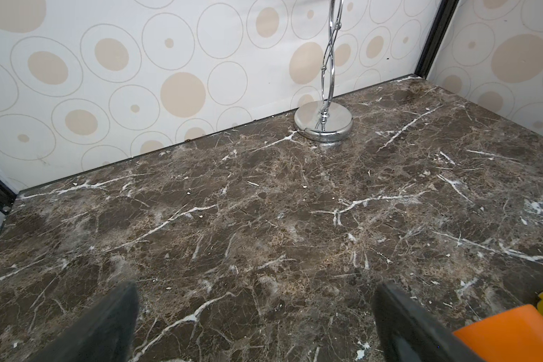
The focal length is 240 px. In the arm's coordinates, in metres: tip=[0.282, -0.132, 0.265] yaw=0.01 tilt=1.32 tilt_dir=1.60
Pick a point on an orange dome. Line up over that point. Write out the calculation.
Orange dome: pixel (513, 338)
Spot straight below the gripper: below the picture
Gap right in the picture ≈ 0.180 m
Gap up in the picture ≈ 0.011 m
Picture right, in the arm's axes = (cos(yaw), sin(yaw)) = (cos(0.01), sin(0.01)) = (1.000, 0.010)
Picture up, in the arm's axes = (-sin(yaw), cos(yaw)) = (-0.010, 1.000)
Move = gap right · picture right + gap up · picture up = 0.180 · (1.000, 0.010) + 0.011 · (-0.010, 1.000) = (0.180, 0.013) m
Goal = tip + move = (0.282, -0.132) + (0.180, 0.013) = (0.462, -0.119) m
Distance to move = √(0.180² + 0.013²) = 0.180 m
Lined up before the move (within 0.02 m)? 0.180 ≥ 0.02, so no
